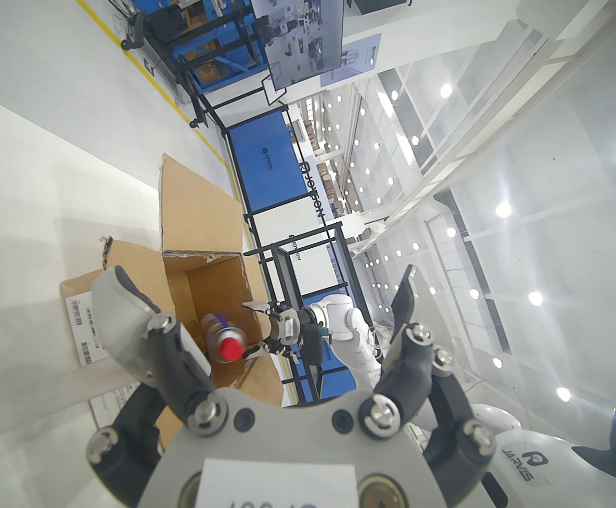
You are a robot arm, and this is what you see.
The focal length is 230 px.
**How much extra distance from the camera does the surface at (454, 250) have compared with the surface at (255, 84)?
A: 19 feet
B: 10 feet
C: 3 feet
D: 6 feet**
D

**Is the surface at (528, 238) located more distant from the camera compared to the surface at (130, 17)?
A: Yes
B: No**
A

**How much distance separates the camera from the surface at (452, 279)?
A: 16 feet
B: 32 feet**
A

